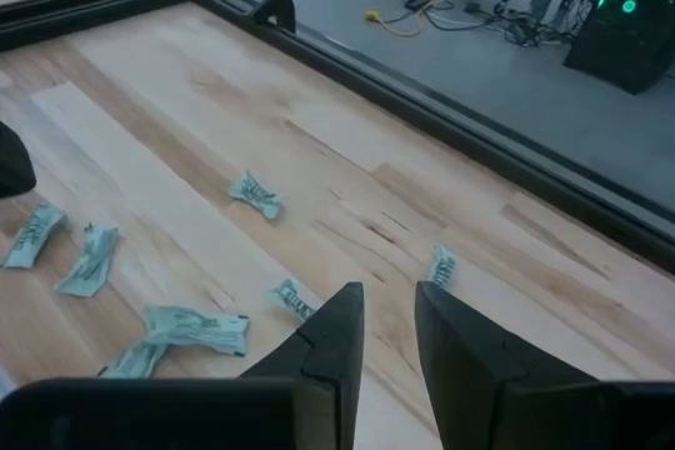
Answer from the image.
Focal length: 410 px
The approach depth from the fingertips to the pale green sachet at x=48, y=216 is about 8 in.
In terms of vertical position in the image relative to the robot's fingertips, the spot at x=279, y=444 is further down.
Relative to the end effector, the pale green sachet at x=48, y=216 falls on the left.
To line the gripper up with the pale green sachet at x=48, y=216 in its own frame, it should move 10 in left and 2 in down.
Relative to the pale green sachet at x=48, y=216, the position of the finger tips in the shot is lower.
